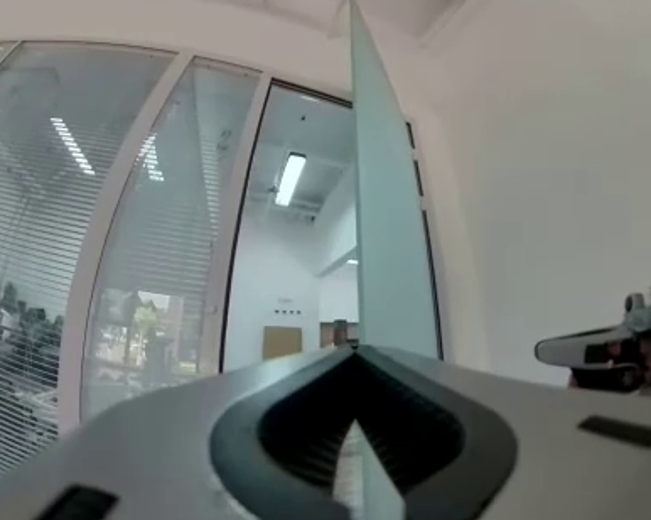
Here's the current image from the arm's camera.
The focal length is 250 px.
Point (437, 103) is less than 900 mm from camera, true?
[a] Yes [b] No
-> [b]
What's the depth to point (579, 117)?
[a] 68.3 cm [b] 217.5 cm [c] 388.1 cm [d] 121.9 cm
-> [a]
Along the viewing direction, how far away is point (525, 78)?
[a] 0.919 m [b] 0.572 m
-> [a]
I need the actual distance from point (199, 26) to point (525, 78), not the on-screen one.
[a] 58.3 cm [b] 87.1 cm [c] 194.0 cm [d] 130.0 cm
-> [c]
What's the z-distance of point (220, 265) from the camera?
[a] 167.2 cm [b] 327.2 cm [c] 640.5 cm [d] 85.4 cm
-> [d]
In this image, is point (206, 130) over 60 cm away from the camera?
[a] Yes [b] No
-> [a]
